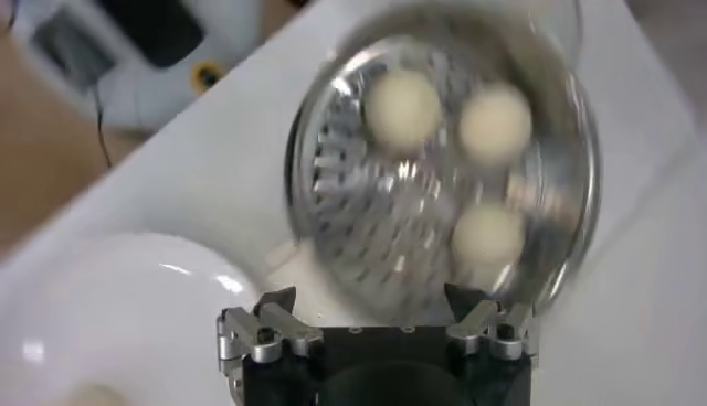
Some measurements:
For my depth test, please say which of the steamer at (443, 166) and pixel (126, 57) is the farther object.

pixel (126, 57)

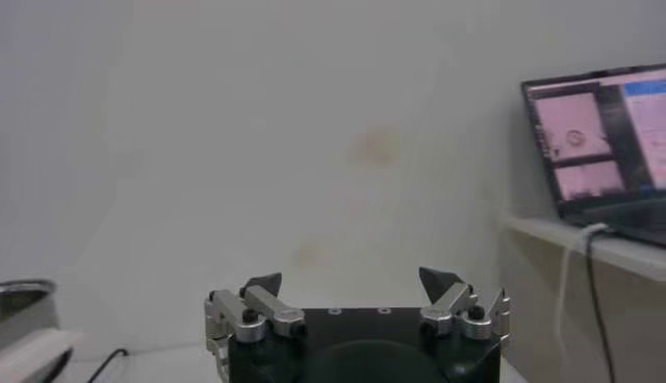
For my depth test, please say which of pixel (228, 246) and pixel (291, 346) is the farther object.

pixel (228, 246)

